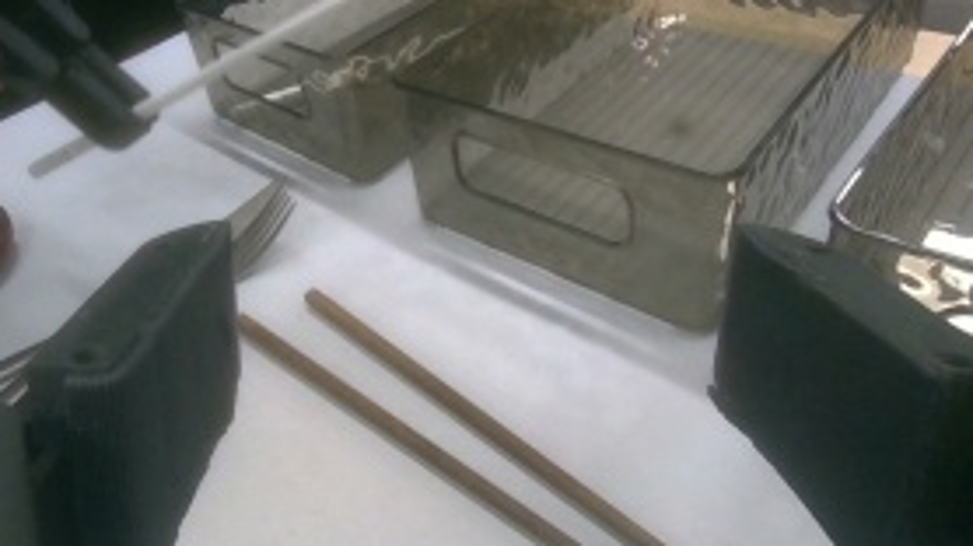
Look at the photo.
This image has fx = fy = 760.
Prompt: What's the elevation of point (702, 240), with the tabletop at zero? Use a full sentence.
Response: Point (702, 240) is 4.8 cm above the tabletop.

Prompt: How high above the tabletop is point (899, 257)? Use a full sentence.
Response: Measured up from the tabletop, point (899, 257) is at 7.4 cm.

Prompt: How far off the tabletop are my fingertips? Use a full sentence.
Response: To bring its tips level with the tabletop, the hand must descend 15.7 cm.

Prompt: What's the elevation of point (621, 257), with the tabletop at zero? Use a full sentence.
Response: Measured up from the tabletop, point (621, 257) is at 2.6 cm.

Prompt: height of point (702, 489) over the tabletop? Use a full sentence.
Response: Relative to the tabletop, the height of point (702, 489) is 0.0 cm.

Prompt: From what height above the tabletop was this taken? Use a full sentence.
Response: The lens's height over the tabletop is 23.2 cm.

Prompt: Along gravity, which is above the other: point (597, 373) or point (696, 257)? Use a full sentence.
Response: The one that's higher is point (696, 257).

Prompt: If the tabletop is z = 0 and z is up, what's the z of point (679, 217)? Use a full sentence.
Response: Point (679, 217) is 5.6 cm above the tabletop.

